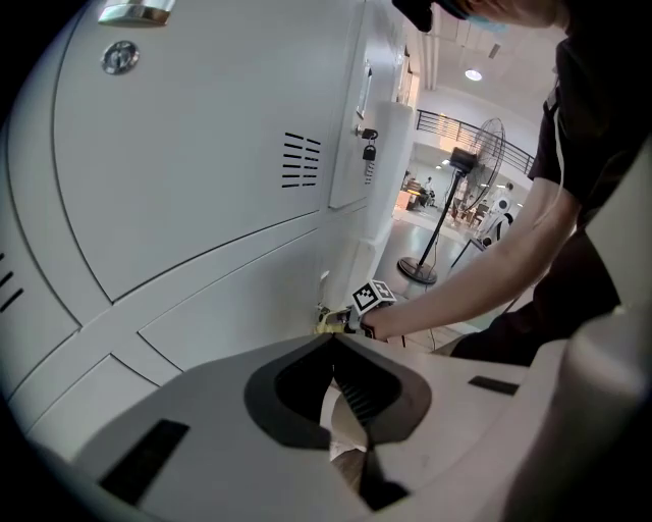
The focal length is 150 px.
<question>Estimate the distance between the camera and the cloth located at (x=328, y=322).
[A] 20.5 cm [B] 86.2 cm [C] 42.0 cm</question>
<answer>C</answer>
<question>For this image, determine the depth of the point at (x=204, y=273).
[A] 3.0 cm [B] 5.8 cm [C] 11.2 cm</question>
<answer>C</answer>
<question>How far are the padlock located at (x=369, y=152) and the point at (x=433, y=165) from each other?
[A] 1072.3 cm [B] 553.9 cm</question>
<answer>B</answer>
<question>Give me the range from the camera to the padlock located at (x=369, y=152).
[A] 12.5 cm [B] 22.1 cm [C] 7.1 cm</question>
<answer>B</answer>
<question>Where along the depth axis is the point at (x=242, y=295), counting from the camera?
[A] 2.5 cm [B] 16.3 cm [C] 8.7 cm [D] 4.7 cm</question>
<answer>B</answer>
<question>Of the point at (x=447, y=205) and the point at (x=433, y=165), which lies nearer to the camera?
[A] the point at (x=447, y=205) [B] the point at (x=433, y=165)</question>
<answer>A</answer>
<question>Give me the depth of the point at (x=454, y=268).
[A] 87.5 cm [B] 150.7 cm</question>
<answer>B</answer>
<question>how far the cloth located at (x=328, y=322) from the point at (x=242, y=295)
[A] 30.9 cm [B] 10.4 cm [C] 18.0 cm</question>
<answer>A</answer>
